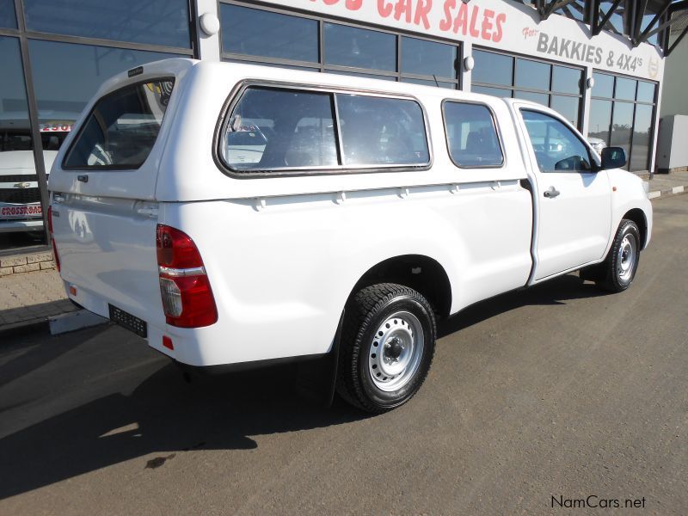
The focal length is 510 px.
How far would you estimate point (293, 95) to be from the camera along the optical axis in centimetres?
266

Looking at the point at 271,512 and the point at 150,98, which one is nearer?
the point at 271,512

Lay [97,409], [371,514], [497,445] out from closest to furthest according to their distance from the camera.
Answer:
[371,514] < [497,445] < [97,409]

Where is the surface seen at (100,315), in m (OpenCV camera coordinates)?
(-1.41, 0.33, 2.93)

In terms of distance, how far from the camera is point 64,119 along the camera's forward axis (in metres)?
6.39

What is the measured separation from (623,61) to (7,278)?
689 inches

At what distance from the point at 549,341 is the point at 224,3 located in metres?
6.42

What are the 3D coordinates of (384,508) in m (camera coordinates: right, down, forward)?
(0.18, 1.11, 2.24)

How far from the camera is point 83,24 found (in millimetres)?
6285

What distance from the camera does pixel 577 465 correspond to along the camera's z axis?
2.50 meters

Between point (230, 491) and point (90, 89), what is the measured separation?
597 cm

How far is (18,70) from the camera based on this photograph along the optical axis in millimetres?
5969

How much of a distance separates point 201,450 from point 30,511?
79cm

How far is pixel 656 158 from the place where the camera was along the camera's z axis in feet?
65.1

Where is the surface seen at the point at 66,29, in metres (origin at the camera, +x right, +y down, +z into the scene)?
(-3.38, -2.78, 6.17)

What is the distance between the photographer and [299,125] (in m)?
2.66

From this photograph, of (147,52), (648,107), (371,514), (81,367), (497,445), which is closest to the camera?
(371,514)

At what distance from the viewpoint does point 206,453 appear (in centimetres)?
269

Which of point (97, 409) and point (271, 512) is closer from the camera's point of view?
point (271, 512)

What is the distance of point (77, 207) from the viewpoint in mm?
2904

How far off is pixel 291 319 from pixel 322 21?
7.28 metres

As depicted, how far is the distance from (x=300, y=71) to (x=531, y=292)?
375cm

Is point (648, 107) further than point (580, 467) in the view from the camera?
Yes
